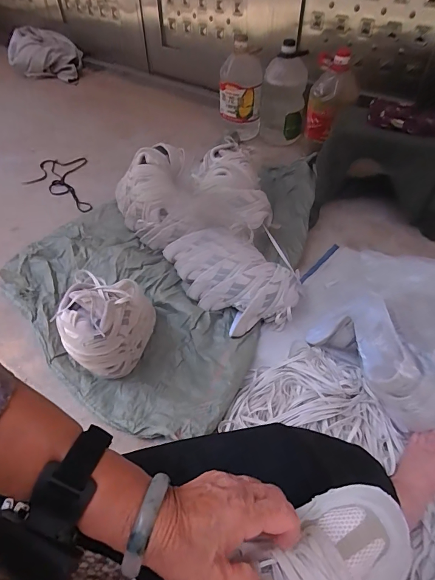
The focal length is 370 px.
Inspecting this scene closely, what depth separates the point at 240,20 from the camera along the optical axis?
1.557 metres

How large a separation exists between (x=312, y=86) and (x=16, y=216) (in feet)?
3.727

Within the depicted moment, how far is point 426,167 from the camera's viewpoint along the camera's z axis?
1040 millimetres

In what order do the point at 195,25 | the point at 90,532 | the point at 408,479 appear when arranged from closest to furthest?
the point at 90,532
the point at 408,479
the point at 195,25

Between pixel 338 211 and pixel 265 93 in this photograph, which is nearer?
pixel 338 211

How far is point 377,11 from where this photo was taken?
1.206 m

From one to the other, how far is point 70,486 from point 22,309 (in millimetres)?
826

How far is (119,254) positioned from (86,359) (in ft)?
1.165

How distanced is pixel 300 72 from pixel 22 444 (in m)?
1.437

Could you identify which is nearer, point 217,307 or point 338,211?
point 217,307

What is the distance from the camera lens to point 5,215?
1.269 meters

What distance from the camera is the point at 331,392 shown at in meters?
0.719

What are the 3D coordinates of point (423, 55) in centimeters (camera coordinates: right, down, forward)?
(68.2, -77.4, 121.0)

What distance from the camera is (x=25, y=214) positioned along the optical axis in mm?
1268

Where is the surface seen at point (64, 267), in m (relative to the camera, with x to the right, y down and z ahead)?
(-0.428, -0.064, 1.021)

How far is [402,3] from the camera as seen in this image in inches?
45.62

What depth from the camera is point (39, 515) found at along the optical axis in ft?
0.849

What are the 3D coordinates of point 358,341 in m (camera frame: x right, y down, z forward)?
(0.303, 0.110, 0.785)

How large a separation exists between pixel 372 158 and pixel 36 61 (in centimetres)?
181.6

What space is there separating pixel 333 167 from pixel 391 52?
0.491 meters

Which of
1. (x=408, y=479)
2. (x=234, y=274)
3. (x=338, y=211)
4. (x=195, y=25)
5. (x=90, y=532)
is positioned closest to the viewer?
(x=90, y=532)

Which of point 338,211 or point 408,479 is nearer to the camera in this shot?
point 408,479

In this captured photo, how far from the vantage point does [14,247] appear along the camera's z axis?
114.1 centimetres
